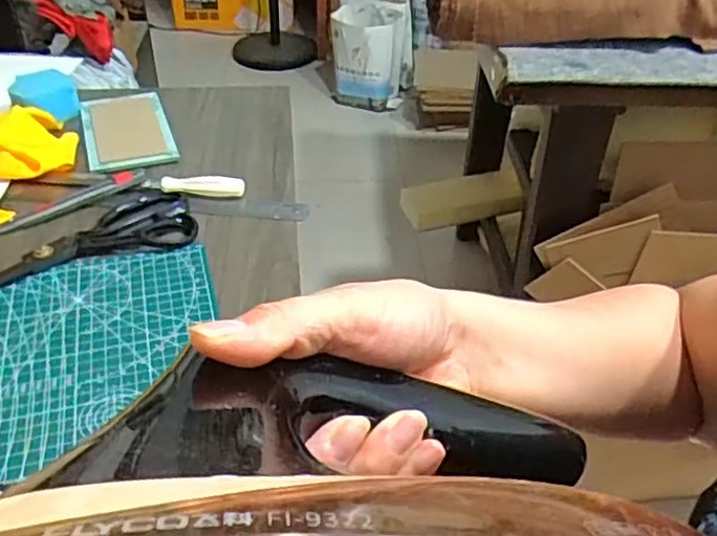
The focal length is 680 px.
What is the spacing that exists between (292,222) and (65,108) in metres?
0.337

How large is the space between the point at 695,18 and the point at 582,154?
25.8cm

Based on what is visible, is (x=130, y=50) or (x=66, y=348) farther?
(x=130, y=50)

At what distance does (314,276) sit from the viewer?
167.9 centimetres

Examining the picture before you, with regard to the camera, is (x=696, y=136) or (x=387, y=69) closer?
(x=696, y=136)

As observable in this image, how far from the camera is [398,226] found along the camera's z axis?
6.257ft

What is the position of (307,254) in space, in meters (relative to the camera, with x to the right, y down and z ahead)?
(-0.128, -0.033, 1.710)

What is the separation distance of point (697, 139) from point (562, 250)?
0.937 ft

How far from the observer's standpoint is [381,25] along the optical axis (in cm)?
227.7

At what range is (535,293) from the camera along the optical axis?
1.148m

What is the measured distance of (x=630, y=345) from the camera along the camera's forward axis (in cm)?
36.2

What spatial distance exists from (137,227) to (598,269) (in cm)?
79.9

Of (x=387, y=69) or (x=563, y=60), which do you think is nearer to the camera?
(x=563, y=60)

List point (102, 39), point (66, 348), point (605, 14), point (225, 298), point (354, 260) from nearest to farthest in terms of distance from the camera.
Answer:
1. point (66, 348)
2. point (225, 298)
3. point (605, 14)
4. point (102, 39)
5. point (354, 260)

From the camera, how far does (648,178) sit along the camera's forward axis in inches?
44.41

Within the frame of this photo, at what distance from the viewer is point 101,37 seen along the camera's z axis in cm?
149.9

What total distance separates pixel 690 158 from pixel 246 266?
0.861 meters

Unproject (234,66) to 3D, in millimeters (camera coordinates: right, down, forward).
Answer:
(-494, -803, 2691)

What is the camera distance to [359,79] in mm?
2316

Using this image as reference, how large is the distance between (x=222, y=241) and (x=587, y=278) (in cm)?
73.6

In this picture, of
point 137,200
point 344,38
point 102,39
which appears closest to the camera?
point 137,200

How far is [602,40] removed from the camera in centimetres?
93.7

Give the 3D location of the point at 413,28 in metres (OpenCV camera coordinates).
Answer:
(0.196, -0.855, 2.415)
